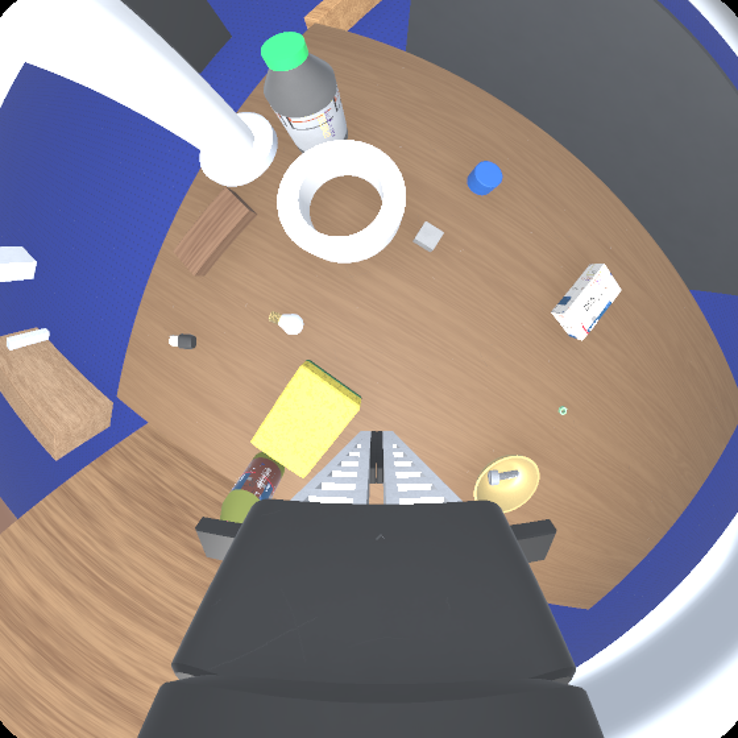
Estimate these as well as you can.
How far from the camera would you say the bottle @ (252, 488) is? About 11.7 inches from the camera.
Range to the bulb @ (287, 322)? It's roughly 12.1 inches from the lens.
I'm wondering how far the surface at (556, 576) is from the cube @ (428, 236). Roughly 23.7 inches.
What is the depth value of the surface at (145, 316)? 13.1 inches from the camera.
